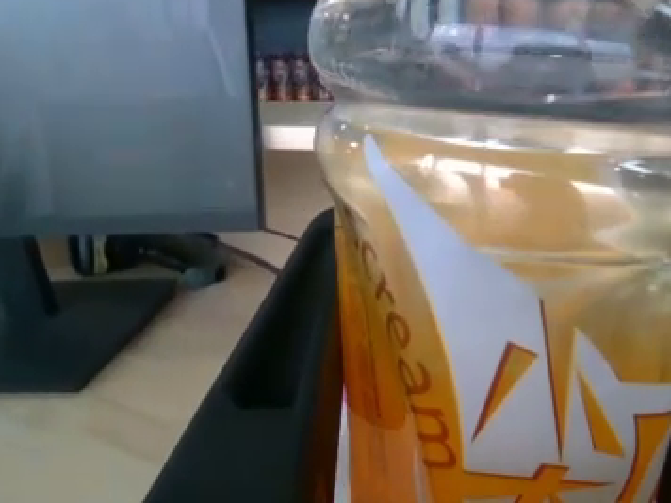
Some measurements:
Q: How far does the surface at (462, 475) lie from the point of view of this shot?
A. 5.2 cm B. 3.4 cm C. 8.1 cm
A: C. 8.1 cm
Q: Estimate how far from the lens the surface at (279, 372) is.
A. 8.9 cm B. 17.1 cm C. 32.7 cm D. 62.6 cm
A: A. 8.9 cm
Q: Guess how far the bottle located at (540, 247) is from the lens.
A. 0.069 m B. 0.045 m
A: A. 0.069 m
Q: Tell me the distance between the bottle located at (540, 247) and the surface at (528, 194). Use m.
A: 0.006 m.
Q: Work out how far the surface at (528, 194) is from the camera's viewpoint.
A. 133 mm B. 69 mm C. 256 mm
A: B. 69 mm
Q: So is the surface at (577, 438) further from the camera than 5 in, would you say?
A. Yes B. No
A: B. No
